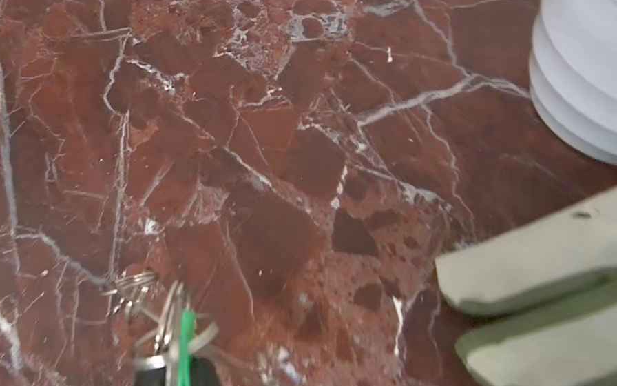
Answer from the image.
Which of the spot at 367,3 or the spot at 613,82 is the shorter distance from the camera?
The spot at 613,82
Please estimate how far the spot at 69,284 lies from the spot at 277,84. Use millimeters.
196 millimetres
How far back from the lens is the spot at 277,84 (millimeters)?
345 millimetres
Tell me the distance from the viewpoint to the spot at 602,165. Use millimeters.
323 millimetres
